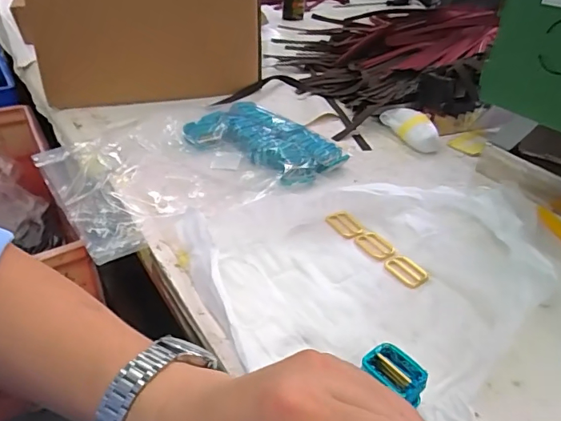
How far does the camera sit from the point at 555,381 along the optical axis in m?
0.39

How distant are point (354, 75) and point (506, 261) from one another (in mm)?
581

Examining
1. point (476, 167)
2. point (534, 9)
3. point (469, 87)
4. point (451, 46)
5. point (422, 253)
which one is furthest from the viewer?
point (451, 46)

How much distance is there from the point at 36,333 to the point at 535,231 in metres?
0.54

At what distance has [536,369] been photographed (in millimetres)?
398

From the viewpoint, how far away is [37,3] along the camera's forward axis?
103.3cm

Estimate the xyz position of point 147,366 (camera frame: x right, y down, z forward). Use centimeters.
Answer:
(-7.8, 9.2, 28.0)

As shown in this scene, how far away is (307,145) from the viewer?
0.67 m

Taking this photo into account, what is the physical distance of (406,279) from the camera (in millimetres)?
490

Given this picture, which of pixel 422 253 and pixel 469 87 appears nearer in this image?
pixel 422 253

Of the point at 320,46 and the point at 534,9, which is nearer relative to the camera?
the point at 534,9

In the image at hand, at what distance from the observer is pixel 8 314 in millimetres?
320

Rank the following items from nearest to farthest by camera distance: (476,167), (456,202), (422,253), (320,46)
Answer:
(422,253)
(456,202)
(476,167)
(320,46)

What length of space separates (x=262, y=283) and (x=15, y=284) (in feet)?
0.73

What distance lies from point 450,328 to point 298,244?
182 mm

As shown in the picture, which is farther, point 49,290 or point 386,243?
point 386,243

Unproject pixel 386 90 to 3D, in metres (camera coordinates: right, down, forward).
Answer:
(0.199, -0.226, 0.872)

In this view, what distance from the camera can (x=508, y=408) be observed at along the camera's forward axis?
1.220 feet

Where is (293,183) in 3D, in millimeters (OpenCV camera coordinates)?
(18, -36, 623)

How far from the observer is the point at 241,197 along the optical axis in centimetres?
57.9

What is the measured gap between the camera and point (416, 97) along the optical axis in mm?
799

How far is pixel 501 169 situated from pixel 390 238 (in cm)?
23.0

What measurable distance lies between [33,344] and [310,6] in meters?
1.47
